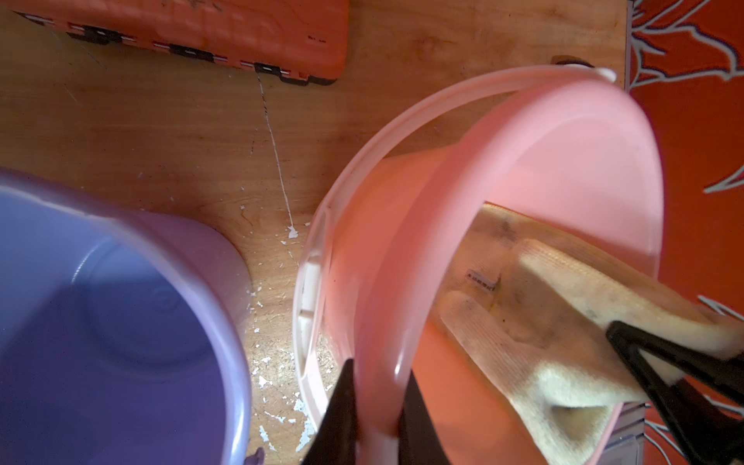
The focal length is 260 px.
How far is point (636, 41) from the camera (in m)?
0.454
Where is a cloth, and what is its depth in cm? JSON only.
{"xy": [564, 321], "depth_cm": 19.9}
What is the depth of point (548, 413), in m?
0.179
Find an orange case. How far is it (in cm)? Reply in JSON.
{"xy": [200, 28], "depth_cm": 21.2}
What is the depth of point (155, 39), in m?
0.213
